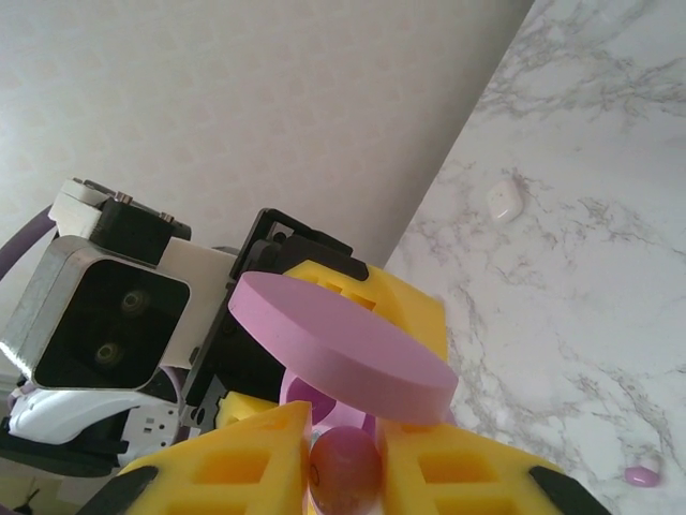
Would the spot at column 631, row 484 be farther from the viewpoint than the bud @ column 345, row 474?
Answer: yes
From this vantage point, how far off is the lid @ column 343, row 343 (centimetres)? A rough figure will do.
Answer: 8 centimetres
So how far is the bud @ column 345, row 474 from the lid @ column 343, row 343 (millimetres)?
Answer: 27 millimetres
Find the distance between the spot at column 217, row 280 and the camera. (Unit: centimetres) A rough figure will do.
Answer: 17 centimetres
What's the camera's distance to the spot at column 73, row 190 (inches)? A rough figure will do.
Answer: 6 inches
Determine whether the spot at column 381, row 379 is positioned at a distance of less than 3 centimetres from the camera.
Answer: no
